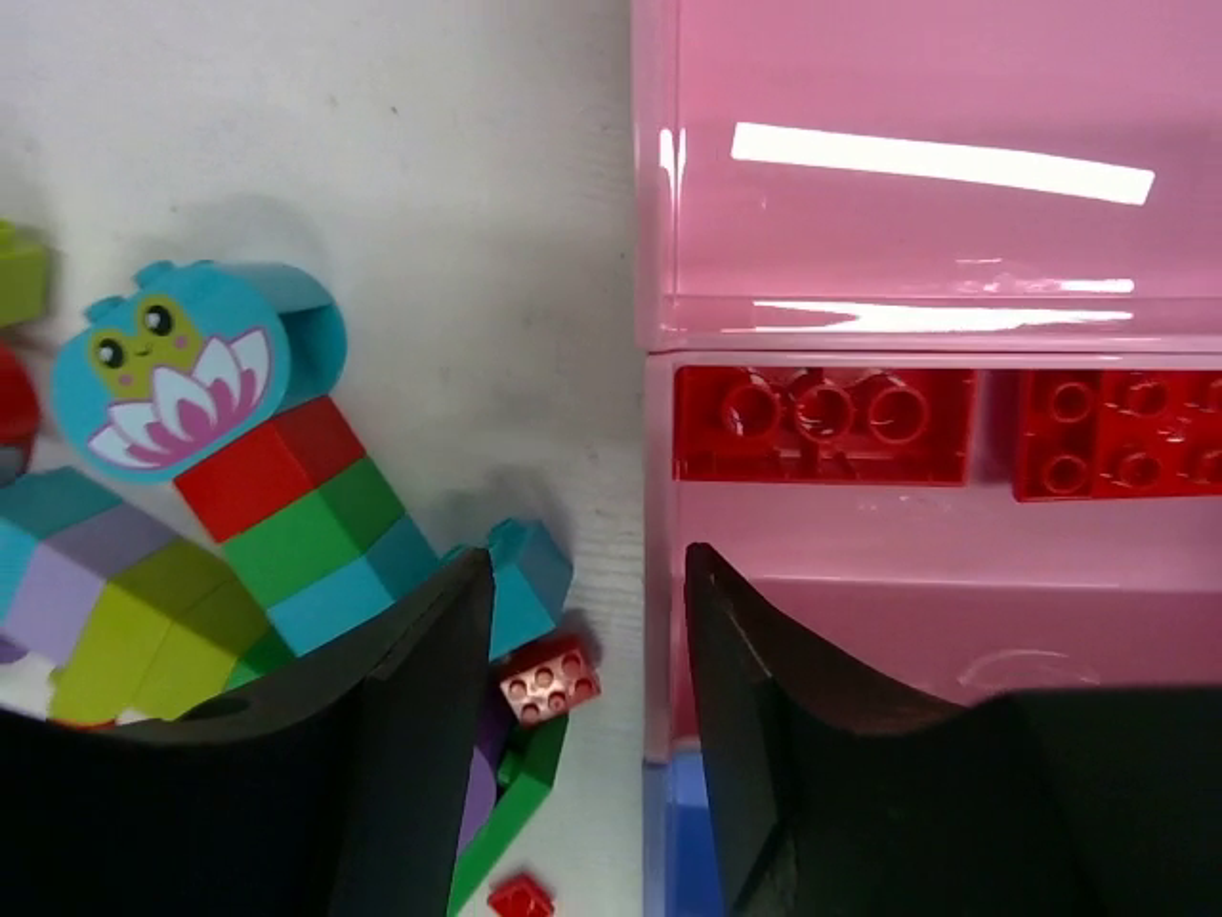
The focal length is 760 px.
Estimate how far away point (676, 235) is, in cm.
18.3
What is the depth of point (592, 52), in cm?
17.4
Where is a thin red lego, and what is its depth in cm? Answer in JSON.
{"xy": [1110, 434], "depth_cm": 16.4}
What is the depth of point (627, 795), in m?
0.231
